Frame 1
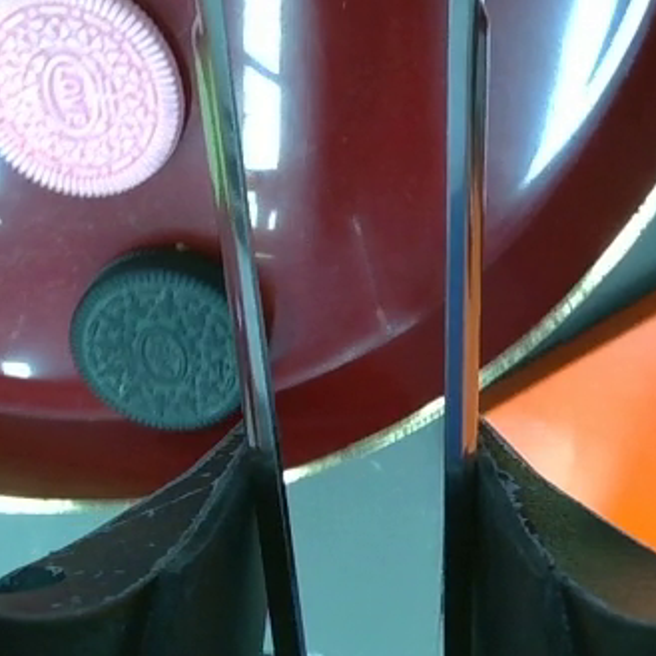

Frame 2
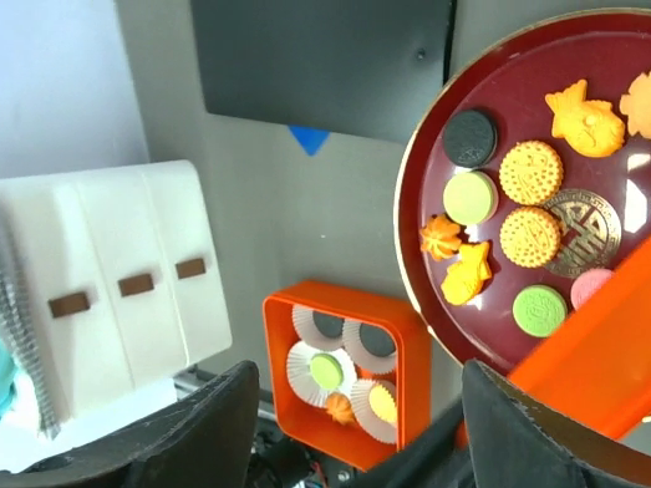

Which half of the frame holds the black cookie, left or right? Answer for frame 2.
right
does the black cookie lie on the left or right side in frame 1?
left
